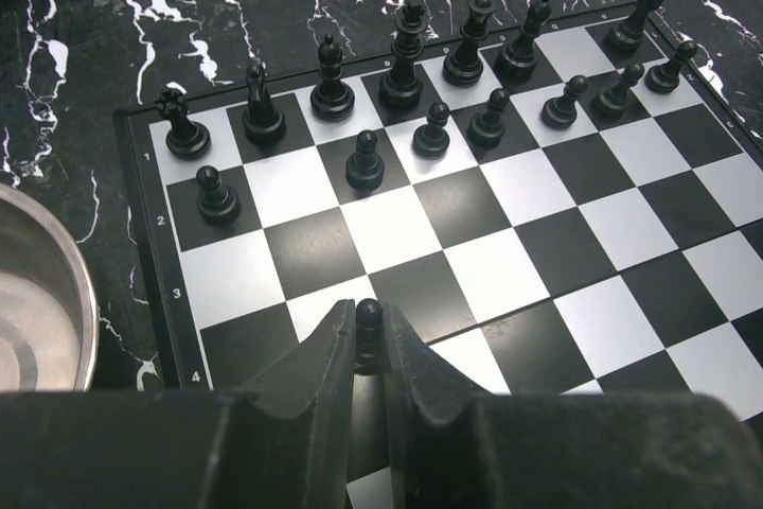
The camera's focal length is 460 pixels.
Prompt: Which side of the image has the black-and-white checked chessboard @ (599, 259) in it, right or left?
Response: right

Prompt: Should a centred tool travel towards or away from the left side of the frame to grab the black-and-white checked chessboard @ (599, 259)?
Response: away from

Prompt: Where should a robot be, left or right of the steel bowl @ (16, 310), to push it away from the side edge of the picture it's nearest?
Response: left

